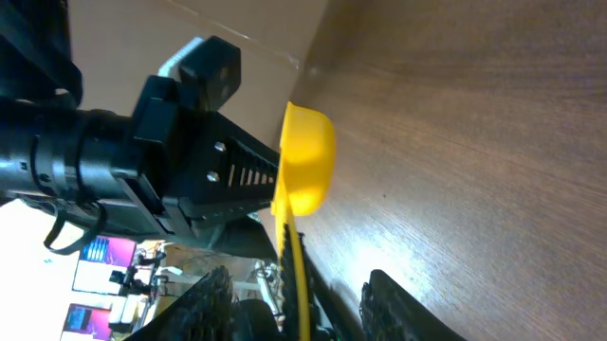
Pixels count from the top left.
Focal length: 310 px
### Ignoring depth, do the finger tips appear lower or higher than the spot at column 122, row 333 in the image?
higher

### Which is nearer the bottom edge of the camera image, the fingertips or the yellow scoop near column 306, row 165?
the fingertips

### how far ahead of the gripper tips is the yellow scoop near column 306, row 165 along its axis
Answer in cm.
approx. 7.3 cm

